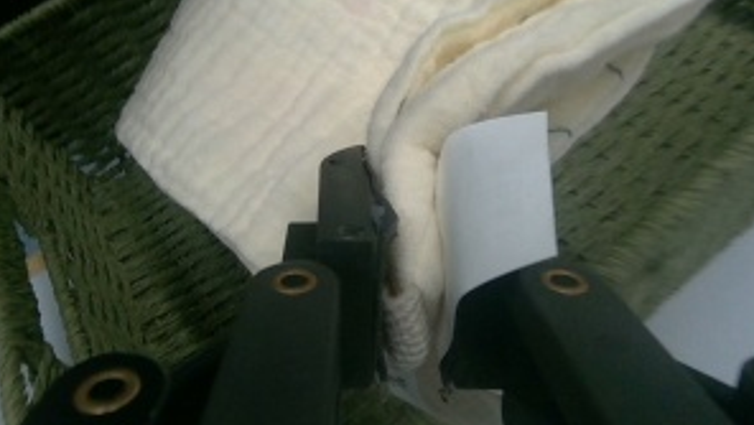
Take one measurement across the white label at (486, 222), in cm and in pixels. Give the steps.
Actual size ≈ 1.6 cm
Edges: (442, 223), (554, 221)
Size in pixels = sqrt((554 - 442)^2 + (223 - 221)^2) = 112 px
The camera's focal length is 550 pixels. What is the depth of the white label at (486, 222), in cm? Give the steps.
Distance = focal length * actual size / size in pixels = 550 * 1.6 / 112 = 7.9 cm
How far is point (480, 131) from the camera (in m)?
0.085
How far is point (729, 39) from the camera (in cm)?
29.4
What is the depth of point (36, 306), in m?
0.169
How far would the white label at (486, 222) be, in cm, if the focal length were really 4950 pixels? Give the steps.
Distance = focal length * actual size / size in pixels = 4950 * 1.6 / 112 = 70.7 cm
